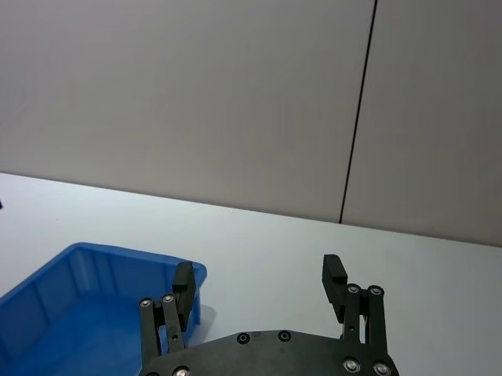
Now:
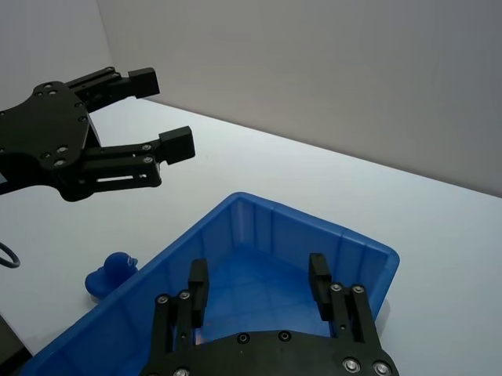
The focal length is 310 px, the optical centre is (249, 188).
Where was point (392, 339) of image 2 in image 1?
[216, 337]
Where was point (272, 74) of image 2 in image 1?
[116, 138]
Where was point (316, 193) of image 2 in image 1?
[162, 236]
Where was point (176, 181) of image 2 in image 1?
[20, 247]
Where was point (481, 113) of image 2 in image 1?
[274, 158]
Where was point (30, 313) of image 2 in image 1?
out of view
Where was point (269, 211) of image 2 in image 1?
[105, 254]
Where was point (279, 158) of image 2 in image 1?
[130, 211]
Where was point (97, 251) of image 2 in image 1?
out of view
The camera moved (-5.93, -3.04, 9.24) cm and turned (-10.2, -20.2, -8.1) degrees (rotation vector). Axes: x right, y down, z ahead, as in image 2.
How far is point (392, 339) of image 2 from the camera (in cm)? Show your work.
In image 1: (216, 337)
Lens distortion: small
Corrected for the turn = (216, 337) rotated by (10.2, 20.2, 8.1) degrees = (309, 277)
Disparity in x = 309 - 392 = -83 px
Pixels from centre = 309 - 249 = 60 px
Depth = (focal length × move right - pixels from centre × move ahead) / disparity = (310 × (-5.93) - 60 × 9.24) / (-83) = (-1838.3 - 554.4) / (-83) = -2392.7 / (-83) = 28.8 cm
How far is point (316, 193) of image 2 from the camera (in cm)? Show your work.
In image 1: (162, 236)
Lens distortion: small
Corrected for the turn = (162, 236) rotated by (10.2, 20.2, 8.1) degrees = (272, 175)
Disparity in x = 272 - 316 = -44 px
Pixels from centre = 272 - 249 = 23 px
Depth = (focal length × move right - pixels from centre × move ahead) / disparity = (310 × (-5.93) - 23 × 9.24) / (-44) = (-1838.3 - 212.52) / (-44) = -2050.82 / (-44) = 46.6 cm
